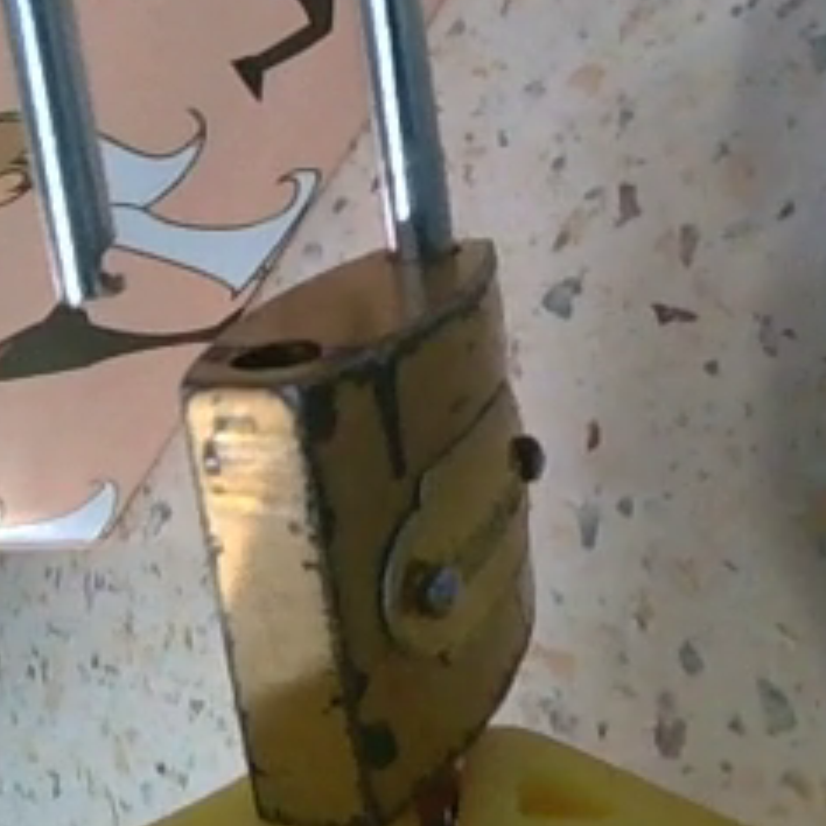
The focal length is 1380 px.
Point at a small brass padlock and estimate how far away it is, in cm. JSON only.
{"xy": [365, 460], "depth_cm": 7.1}
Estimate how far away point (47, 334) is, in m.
0.142
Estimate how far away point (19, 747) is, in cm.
19.0
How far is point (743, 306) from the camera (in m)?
0.097
